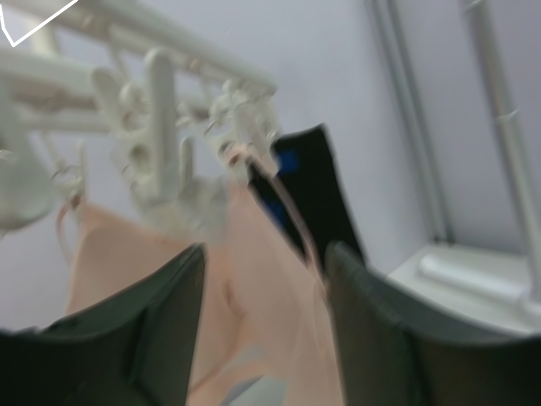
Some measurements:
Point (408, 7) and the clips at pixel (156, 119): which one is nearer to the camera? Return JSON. {"answer": "clips at pixel (156, 119)"}
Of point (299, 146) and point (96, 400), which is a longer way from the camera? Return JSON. {"answer": "point (299, 146)"}
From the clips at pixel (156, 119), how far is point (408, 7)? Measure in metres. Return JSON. {"answer_m": 0.564}
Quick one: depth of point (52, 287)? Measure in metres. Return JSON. {"answer_m": 0.392}
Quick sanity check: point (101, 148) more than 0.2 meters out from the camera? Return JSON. {"answer": true}
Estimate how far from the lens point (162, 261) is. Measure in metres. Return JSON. {"answer_m": 0.268}
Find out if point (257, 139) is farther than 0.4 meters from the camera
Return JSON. {"answer": false}
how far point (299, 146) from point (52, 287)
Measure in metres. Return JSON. {"answer_m": 0.312}
